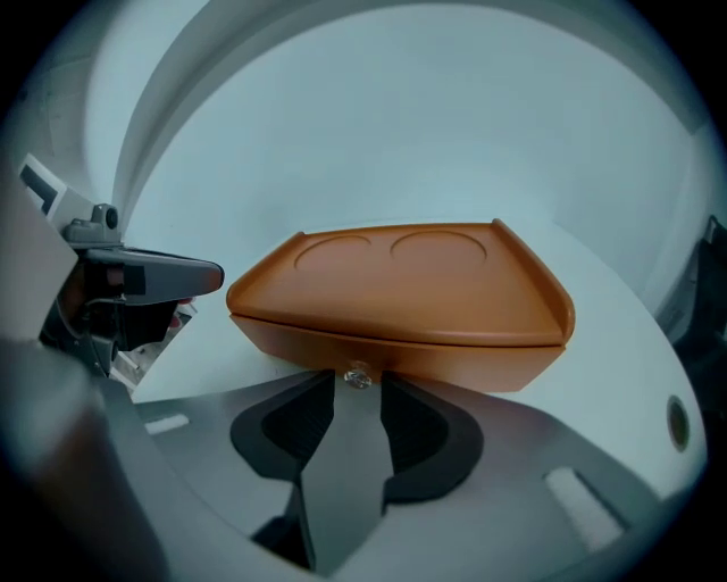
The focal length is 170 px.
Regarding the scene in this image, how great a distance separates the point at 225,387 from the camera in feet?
0.47

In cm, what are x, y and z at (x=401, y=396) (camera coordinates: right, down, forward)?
(2.0, 5.3, 7.5)

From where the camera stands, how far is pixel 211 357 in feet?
0.58

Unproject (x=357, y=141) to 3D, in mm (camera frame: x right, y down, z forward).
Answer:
(-8, -354, 340)

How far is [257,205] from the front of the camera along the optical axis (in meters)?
0.50

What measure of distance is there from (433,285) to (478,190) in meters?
0.41

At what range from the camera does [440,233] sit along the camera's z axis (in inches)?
6.31

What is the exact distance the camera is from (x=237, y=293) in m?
0.14

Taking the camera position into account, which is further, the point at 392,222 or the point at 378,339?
the point at 392,222

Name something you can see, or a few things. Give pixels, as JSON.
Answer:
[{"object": "small clear knob", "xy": [358, 374]}]

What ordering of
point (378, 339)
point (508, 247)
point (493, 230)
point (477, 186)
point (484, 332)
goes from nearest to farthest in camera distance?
point (484, 332)
point (378, 339)
point (508, 247)
point (493, 230)
point (477, 186)

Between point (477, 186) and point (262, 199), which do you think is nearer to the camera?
point (477, 186)

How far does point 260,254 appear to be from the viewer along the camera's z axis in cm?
63.3

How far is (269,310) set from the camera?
11.6cm

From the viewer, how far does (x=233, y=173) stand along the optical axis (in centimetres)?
43.9

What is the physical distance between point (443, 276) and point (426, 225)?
89 millimetres

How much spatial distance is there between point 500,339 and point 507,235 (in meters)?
0.10

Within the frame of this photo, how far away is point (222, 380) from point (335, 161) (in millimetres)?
496
